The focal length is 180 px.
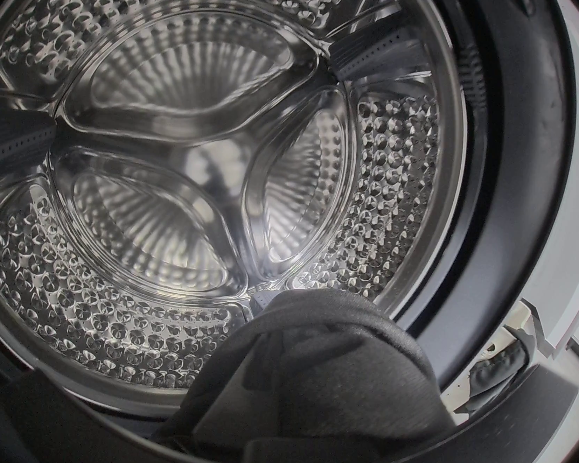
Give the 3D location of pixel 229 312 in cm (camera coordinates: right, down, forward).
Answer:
(-11.1, 15.3, 31.6)

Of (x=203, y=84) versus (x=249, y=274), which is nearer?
(x=203, y=84)

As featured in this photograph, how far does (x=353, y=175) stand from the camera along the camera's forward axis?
13.10 inches

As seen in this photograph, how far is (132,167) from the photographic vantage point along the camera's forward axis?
0.180 meters

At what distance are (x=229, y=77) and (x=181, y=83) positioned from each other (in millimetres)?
63

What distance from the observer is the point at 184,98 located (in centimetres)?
17.3

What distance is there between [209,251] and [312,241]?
0.198 metres

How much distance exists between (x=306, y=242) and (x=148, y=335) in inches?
12.46

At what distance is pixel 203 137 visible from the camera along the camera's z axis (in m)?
0.198

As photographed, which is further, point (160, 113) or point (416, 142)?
point (416, 142)

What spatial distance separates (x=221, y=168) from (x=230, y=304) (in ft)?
0.829

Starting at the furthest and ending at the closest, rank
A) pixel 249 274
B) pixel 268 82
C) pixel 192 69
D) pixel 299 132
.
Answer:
pixel 249 274 > pixel 299 132 > pixel 268 82 > pixel 192 69

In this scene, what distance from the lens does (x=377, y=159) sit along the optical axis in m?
0.281

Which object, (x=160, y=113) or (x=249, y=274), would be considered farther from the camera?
(x=249, y=274)

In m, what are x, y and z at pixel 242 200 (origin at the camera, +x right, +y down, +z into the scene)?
(-0.067, -0.044, 0.252)

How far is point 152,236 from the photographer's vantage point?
230 millimetres

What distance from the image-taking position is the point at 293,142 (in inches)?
10.68

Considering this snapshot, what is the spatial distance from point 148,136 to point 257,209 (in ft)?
0.596

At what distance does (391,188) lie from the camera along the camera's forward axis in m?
0.270

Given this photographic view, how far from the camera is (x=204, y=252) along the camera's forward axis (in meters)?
0.271

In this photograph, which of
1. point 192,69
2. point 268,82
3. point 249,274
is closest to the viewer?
point 192,69

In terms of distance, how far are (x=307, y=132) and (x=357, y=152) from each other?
10.4cm

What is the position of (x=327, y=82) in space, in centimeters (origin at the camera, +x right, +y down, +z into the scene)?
(6.5, -24.6, 24.3)
